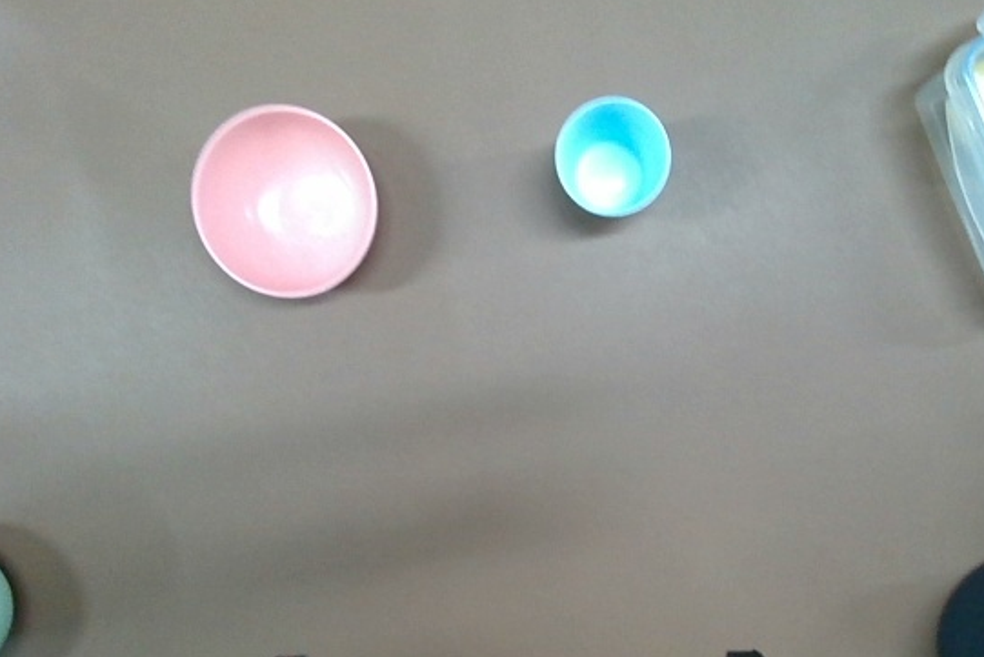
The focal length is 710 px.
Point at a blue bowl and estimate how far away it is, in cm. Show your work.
Position in the image: (613, 157)
Endpoints: (612, 97), (612, 215)
Size in pixels = 215 - 97 = 118 px
Real size ~ 9.0 cm
Distance from the camera = focal length * real size / size in pixels = 710 * 9.0 / 118 = 54.2 cm
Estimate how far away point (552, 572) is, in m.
0.60
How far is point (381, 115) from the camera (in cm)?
54.7
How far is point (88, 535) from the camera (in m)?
0.60
